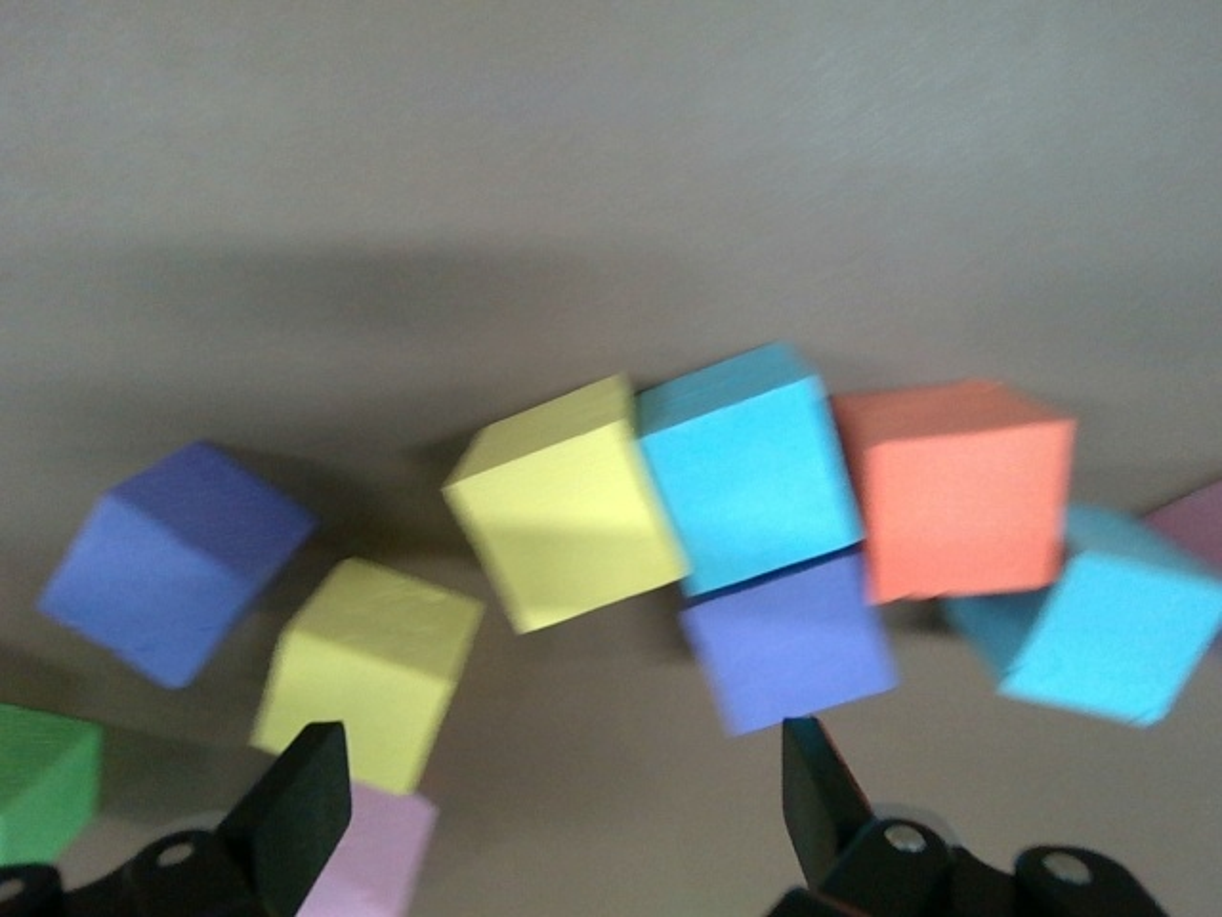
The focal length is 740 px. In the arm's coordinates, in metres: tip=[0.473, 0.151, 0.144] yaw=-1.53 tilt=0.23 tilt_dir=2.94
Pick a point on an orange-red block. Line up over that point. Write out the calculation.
Orange-red block: at (961, 463)
Where the gripper would land: (594, 552)
Offset right in the picture ≈ 0.119 m
Offset up in the picture ≈ 0.029 m
Picture right, in the arm's axes = (cos(yaw), sin(yaw)) = (cos(-1.53), sin(-1.53)) = (0.041, -0.999)
Picture up, in the arm's axes = (-sin(yaw), cos(yaw)) = (0.999, 0.041)
Move = offset right * picture right + offset up * picture up = 0.119 * (0.041, -0.999) + 0.029 * (0.999, 0.041) = (0.034, -0.118) m
Target = tip + move = (0.473, 0.151) + (0.034, -0.118) = (0.507, 0.033) m
Length of the move = sqrt(0.034^2 + (-0.118)^2) = 0.123 m
Lined up already (within 0.02 m)? 0.123 >= 0.02, so no
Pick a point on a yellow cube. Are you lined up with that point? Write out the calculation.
Yellow cube: at (548, 491)
Where the gripper would land: (594, 552)
Offset right in the picture ≈ -0.014 m
Offset up in the picture ≈ 0.022 m
Picture right, in the arm's axes = (cos(yaw), sin(yaw)) = (cos(-1.53), sin(-1.53)) = (0.041, -0.999)
Picture up, in the arm's axes = (-sin(yaw), cos(yaw)) = (0.999, 0.041)
Move = offset right * picture right + offset up * picture up = -0.014 * (0.041, -0.999) + 0.022 * (0.999, 0.041) = (0.021, 0.015) m
Target = tip + move = (0.473, 0.151) + (0.021, 0.015) = (0.494, 0.166) m
Length of the move = sqrt(0.021^2 + 0.015^2) = 0.026 m
Lined up (within 0.02 m)? 0.026 >= 0.02, so no
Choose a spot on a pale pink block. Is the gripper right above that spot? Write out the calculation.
Pale pink block: at (367, 879)
Where the gripper would land: (594, 552)
Offset right in the picture ≈ -0.103 m
Offset up in the picture ≈ -0.163 m
Picture right, in the arm's axes = (cos(yaw), sin(yaw)) = (cos(-1.53), sin(-1.53)) = (0.041, -0.999)
Picture up, in the arm's axes = (-sin(yaw), cos(yaw)) = (0.999, 0.041)
Move = offset right * picture right + offset up * picture up = -0.103 * (0.041, -0.999) + (-0.163) * (0.999, 0.041) = (-0.167, 0.096) m
Target = tip + move = (0.473, 0.151) + (-0.167, 0.096) = (0.306, 0.247) m
Length of the move = sqrt((-0.167)^2 + 0.096^2) = 0.193 m
Lined up (within 0.02 m)? 0.193 >= 0.02, so no
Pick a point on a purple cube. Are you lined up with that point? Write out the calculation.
Purple cube: at (791, 644)
Where the gripper would land: (594, 552)
Offset right in the picture ≈ 0.069 m
Offset up in the picture ≈ -0.040 m
Picture right, in the arm's axes = (cos(yaw), sin(yaw)) = (cos(-1.53), sin(-1.53)) = (0.041, -0.999)
Picture up, in the arm's axes = (-sin(yaw), cos(yaw)) = (0.999, 0.041)
Move = offset right * picture right + offset up * picture up = 0.069 * (0.041, -0.999) + (-0.040) * (0.999, 0.041) = (-0.037, -0.071) m
Target = tip + move = (0.473, 0.151) + (-0.037, -0.071) = (0.436, 0.080) m
Length of the move = sqrt((-0.037)^2 + (-0.071)^2) = 0.080 m
Lined up (within 0.02 m)? 0.080 >= 0.02, so no
